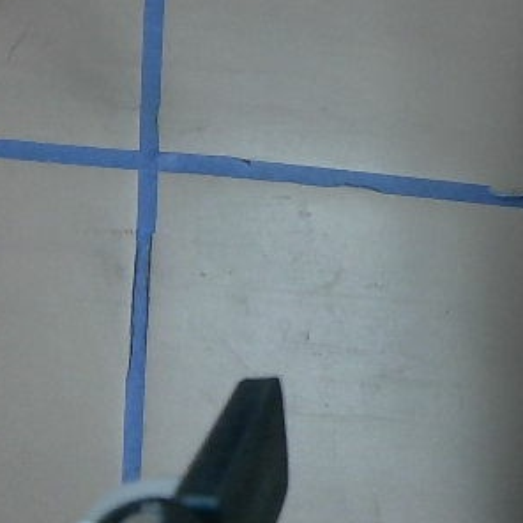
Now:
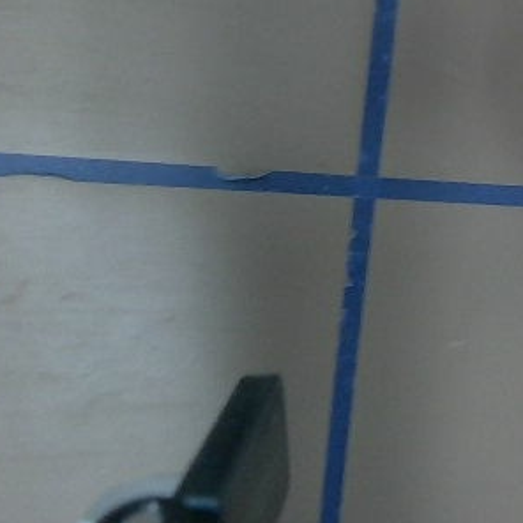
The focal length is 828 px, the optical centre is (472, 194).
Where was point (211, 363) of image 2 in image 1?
[476, 351]
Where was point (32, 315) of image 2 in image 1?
[342, 300]
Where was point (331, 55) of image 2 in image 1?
out of view
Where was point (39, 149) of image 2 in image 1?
[358, 167]
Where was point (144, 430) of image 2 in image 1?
[419, 404]
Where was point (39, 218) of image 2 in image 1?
[354, 222]
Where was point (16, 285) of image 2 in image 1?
[333, 275]
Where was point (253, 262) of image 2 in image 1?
[515, 267]
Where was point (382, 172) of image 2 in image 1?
out of view
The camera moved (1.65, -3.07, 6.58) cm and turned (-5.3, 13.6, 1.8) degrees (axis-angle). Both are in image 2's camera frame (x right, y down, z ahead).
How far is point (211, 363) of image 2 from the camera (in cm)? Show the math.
Match in image 1: (476, 351)
Lens distortion: small
Corrected for the turn = (476, 351) rotated by (5.3, -13.6, -1.8) degrees = (281, 279)
Disparity in y = 279 - 363 = -84 px
Pixels from centre = 279 - 194 = 85 px
Depth = (focal length × move down - pixels from centre × move ahead) / disparity = (828 × (-3.07) - 85 × 6.58) / (-84) = (-2541.96 - 559.3) / (-84) = -3101.26 / (-84) = 36.9 cm
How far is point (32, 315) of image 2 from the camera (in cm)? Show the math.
Match in image 1: (342, 300)
Lens distortion: small
Corrected for the turn = (342, 300) rotated by (5.3, -13.6, -1.8) degrees = (133, 235)
Disparity in x = 133 - 32 = 101 px
Pixels from centre = 133 - 472 = -339 px
Depth = (focal length × move right - pixels from centre × move ahead) / disparity = (828 × 1.65 - (-339) × 6.58) / 101 = (1366.2 - (-2230.62)) / 101 = 3596.82 / 101 = 35.6 cm
